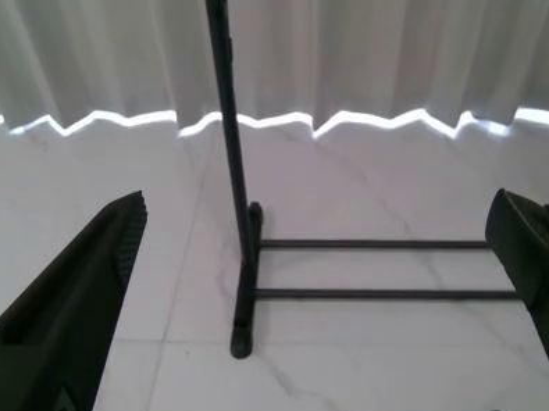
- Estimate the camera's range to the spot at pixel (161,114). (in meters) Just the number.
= 1.46
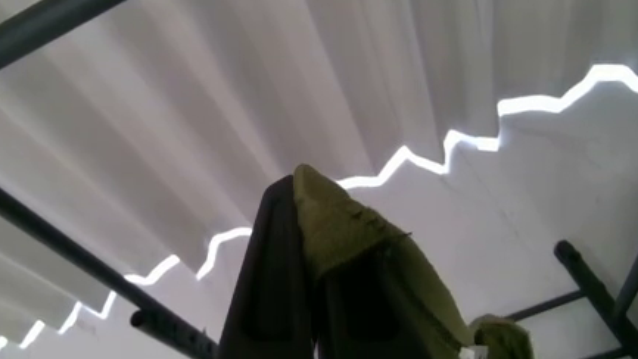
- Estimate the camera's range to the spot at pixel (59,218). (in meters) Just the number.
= 1.24
